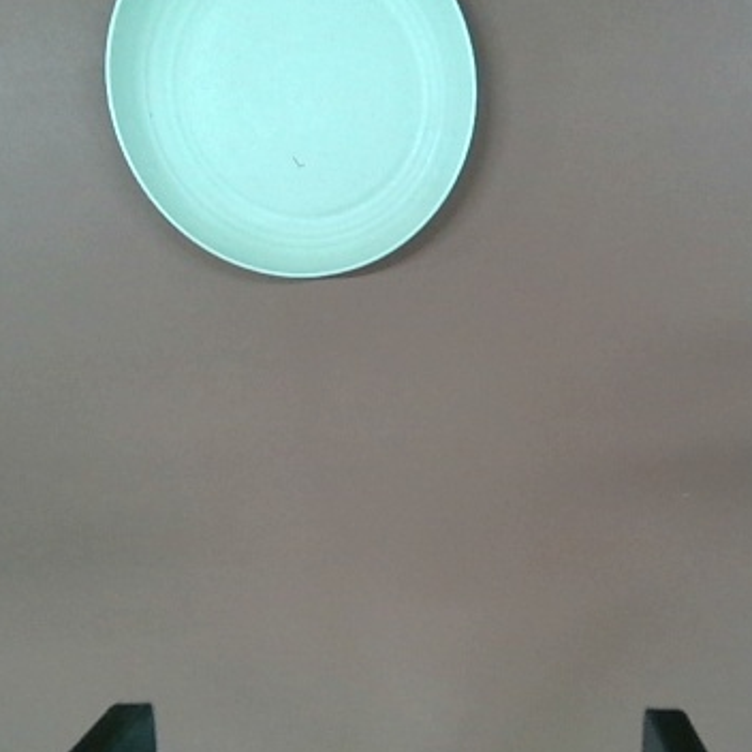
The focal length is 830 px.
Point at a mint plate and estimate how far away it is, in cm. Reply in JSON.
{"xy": [291, 86], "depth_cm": 52.4}
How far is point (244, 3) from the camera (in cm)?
50.9
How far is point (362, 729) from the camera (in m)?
0.677
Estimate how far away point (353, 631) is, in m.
0.648
